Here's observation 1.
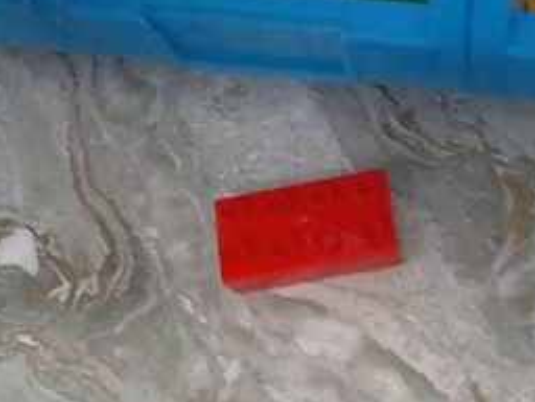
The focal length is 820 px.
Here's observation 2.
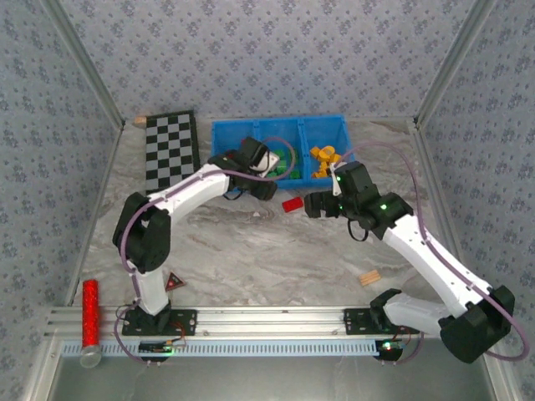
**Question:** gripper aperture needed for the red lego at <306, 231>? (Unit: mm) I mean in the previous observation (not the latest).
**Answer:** 34mm

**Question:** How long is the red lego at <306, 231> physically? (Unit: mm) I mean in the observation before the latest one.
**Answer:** 63mm

